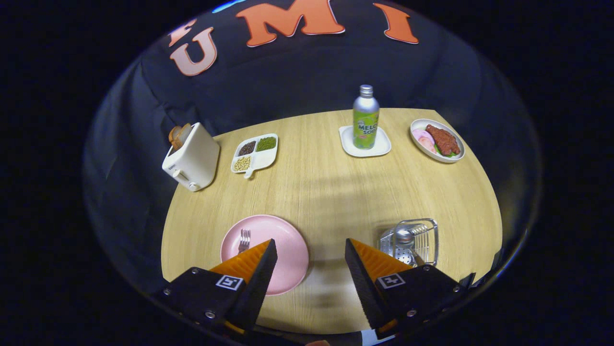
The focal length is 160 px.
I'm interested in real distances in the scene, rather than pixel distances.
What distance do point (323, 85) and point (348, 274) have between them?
0.690m

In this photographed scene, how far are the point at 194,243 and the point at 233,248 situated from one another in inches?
6.37

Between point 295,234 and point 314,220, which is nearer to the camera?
point 295,234

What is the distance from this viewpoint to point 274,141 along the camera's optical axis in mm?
504

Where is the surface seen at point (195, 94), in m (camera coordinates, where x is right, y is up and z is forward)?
(-0.575, 0.485, 0.506)

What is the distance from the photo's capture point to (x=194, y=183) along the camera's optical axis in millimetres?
392

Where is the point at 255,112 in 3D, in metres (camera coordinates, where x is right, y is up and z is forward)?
(-0.260, 0.364, 0.651)

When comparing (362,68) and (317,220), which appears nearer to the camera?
(317,220)

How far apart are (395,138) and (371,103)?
19.3 centimetres

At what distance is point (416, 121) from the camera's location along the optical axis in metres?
0.423

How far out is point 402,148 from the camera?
396 millimetres

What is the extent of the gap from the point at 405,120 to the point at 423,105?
235mm

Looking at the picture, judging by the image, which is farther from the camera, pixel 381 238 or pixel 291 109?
pixel 291 109

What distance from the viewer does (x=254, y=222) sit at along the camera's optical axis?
1.077 feet

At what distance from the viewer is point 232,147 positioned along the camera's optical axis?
0.563m

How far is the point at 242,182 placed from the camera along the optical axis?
0.432 metres

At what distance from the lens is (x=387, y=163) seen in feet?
1.231

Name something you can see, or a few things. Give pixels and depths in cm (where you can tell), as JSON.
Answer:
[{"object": "table", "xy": [326, 192], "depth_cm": 36.1}, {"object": "pink plate", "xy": [287, 240], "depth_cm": 29.8}, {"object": "fork", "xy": [244, 240], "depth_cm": 31.0}, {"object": "coaster", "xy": [383, 144], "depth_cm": 41.6}, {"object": "wire cutlery holder", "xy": [412, 240]}]
